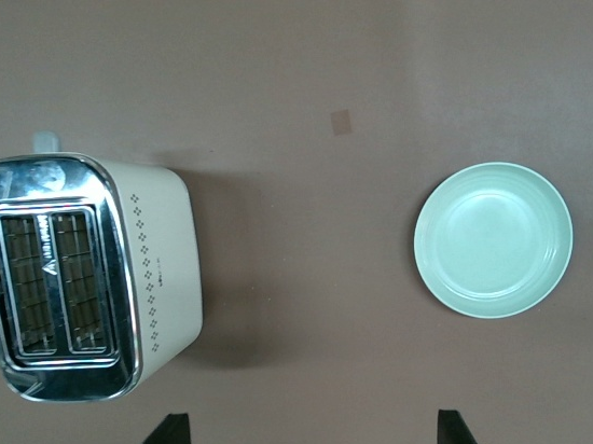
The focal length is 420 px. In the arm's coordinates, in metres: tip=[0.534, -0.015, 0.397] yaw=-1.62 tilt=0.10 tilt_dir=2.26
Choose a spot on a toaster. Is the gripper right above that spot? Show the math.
Toaster: at (98, 304)
Spot straight below the gripper: (358, 261)
Error right in the image ≈ -0.247 m
Error up in the image ≈ -0.010 m
Image right, in the arm's axes = (cos(yaw), sin(yaw)) = (cos(-1.62), sin(-1.62)) = (-0.049, -0.999)
Image up, in the arm's axes = (-sin(yaw), cos(yaw)) = (0.999, -0.049)
Move = error right * image right + error up * image up = -0.247 * (-0.049, -0.999) + (-0.010) * (0.999, -0.049) = (0.002, 0.247) m
New position = tip + move = (0.534, -0.015) + (0.002, 0.247) = (0.536, 0.232) m
Length of the move = sqrt(0.002^2 + 0.247^2) = 0.247 m
Lined up (within 0.02 m)? 0.247 >= 0.02, so no
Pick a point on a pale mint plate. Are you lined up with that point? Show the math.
Pale mint plate: at (494, 226)
Spot straight below the gripper: (358, 261)
Error right in the image ≈ 0.178 m
Error up in the image ≈ 0.046 m
Image right, in the arm's axes = (cos(yaw), sin(yaw)) = (cos(-1.62), sin(-1.62)) = (-0.049, -0.999)
Image up, in the arm's axes = (-sin(yaw), cos(yaw)) = (0.999, -0.049)
Move = error right * image right + error up * image up = 0.178 * (-0.049, -0.999) + 0.046 * (0.999, -0.049) = (0.037, -0.180) m
New position = tip + move = (0.534, -0.015) + (0.037, -0.180) = (0.571, -0.195) m
Length of the move = sqrt(0.037^2 + (-0.180)^2) = 0.184 m
Lined up (within 0.02 m)? 0.184 >= 0.02, so no
